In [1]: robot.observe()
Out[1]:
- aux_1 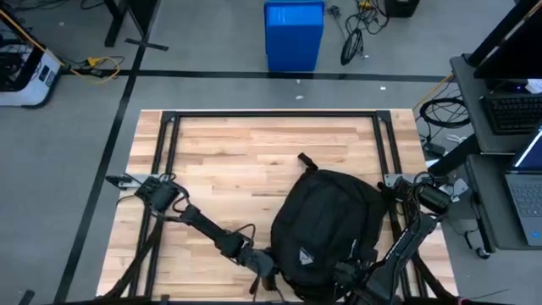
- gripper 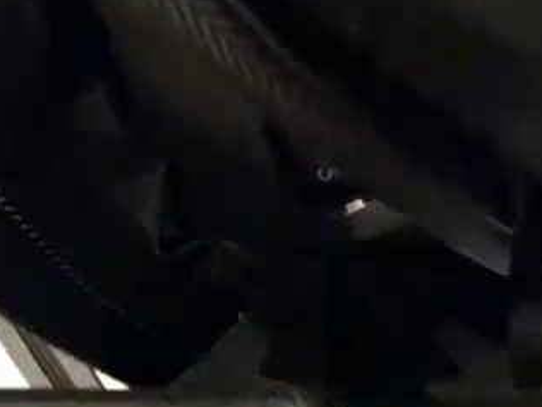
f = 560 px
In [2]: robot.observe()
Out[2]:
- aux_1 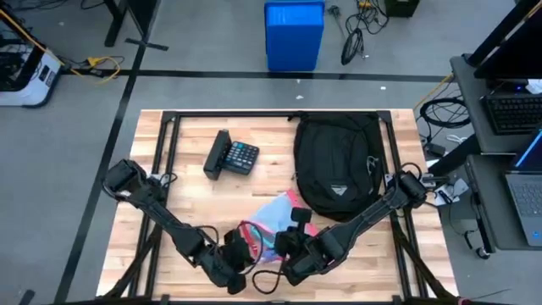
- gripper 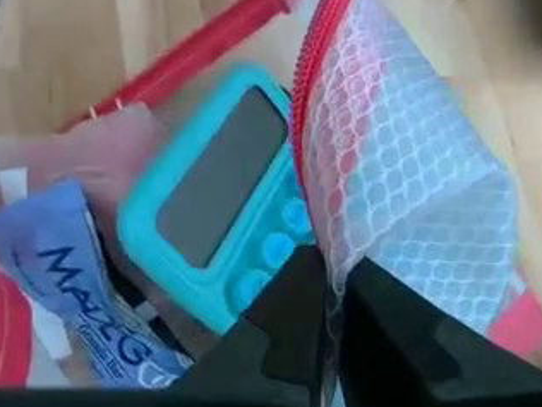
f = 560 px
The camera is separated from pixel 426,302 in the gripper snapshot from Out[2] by 80 millimetres.
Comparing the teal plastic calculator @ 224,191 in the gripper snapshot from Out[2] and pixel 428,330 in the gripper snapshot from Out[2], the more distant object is the teal plastic calculator @ 224,191 in the gripper snapshot from Out[2].
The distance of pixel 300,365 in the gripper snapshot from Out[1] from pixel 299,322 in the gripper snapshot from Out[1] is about 11 millimetres.
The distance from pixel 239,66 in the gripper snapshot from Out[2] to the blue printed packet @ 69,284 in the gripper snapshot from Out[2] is 116 millimetres.
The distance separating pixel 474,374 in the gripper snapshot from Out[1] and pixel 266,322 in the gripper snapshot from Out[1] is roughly 26 millimetres.
